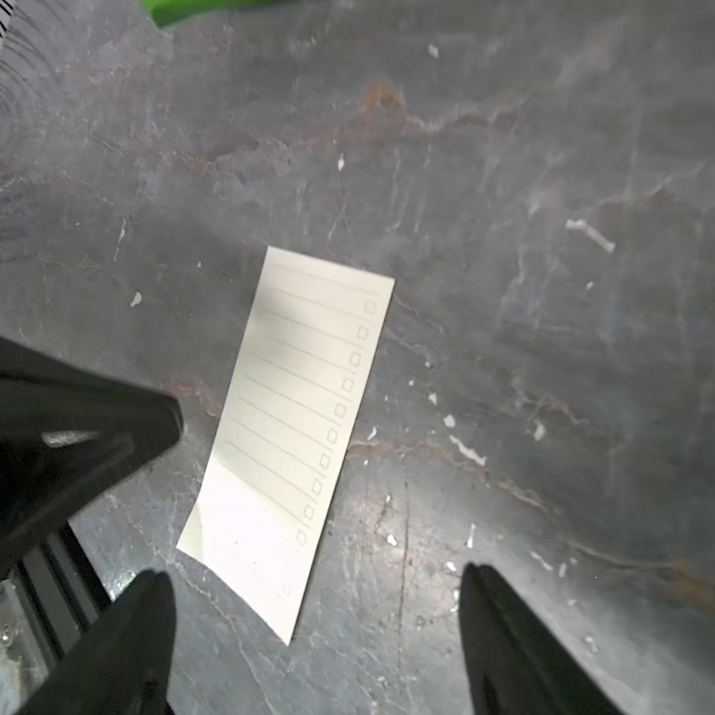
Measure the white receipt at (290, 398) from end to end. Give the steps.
Actual size ~ 13.8 cm
Opposite edges: (234, 591), (331, 263)
Size in the image = sqrt((331 - 234)**2 + (591 - 263)**2) = 342 px
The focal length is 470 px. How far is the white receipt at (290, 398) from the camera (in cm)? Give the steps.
Distance = focal length * actual size / size in the image = 470 * 13.8 / 342 = 19.0 cm
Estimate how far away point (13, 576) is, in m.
0.32
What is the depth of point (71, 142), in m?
0.36
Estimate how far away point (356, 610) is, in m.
0.17
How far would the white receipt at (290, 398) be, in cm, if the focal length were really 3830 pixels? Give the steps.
Distance = focal length * actual size / size in the image = 3830 * 13.8 / 342 = 154.5 cm
